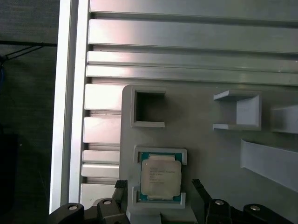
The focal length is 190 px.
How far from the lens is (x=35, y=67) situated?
3.575ft

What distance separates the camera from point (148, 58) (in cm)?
22.5

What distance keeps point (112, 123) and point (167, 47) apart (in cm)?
11.5

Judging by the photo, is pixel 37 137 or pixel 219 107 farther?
pixel 37 137

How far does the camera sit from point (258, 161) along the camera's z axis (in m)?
0.19

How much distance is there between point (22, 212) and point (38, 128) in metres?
0.48

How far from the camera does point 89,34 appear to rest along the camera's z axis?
8.86 inches

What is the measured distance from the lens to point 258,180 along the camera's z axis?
0.21m

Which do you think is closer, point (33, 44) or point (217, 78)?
point (217, 78)

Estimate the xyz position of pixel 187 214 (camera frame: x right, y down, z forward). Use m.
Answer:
(0.045, 0.116, 0.212)

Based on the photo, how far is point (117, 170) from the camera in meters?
0.22

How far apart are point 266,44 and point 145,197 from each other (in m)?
0.23

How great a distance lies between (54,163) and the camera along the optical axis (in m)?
0.22

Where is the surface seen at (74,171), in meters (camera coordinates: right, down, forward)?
(-0.089, 0.069, 0.220)

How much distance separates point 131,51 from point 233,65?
0.13m

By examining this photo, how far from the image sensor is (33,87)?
1.08m
